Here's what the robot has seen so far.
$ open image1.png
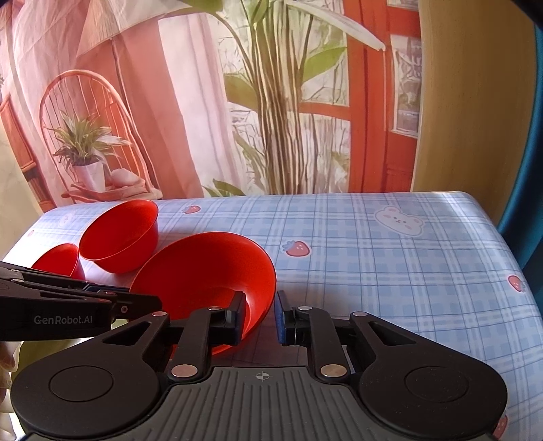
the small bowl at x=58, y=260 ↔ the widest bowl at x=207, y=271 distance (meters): 0.243
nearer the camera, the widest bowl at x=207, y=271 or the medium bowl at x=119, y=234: widest bowl
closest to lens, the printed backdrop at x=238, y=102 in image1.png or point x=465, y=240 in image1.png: point x=465, y=240 in image1.png
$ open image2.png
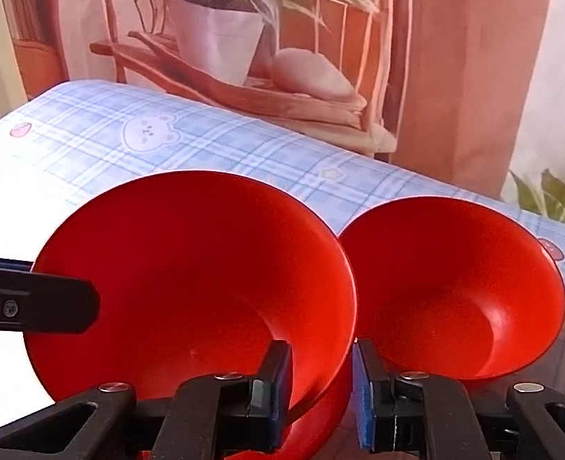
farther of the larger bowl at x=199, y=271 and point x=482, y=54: point x=482, y=54
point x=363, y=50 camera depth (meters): 0.454
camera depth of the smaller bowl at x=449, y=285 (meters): 0.283
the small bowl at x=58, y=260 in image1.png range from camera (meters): 0.272
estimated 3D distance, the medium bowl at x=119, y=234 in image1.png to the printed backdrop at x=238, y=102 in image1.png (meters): 0.269
